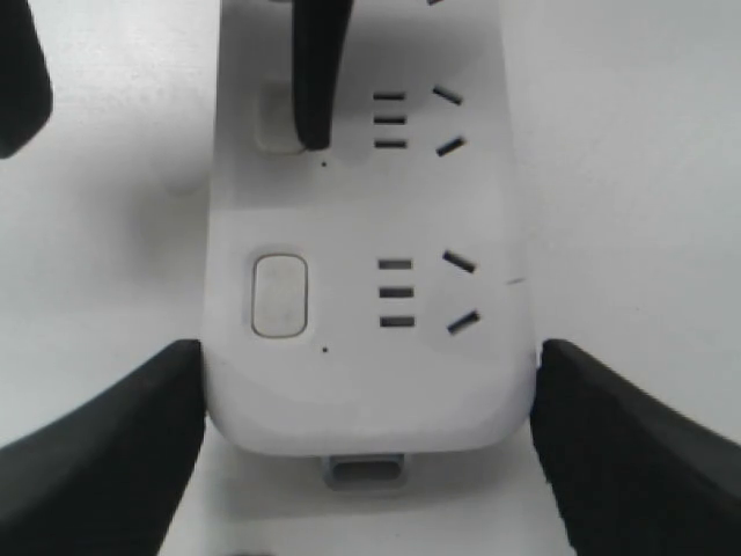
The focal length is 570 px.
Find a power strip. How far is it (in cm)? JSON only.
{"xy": [366, 321], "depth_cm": 12.2}
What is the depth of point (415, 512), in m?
0.139
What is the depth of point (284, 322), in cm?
12.1
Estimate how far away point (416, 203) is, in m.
0.132
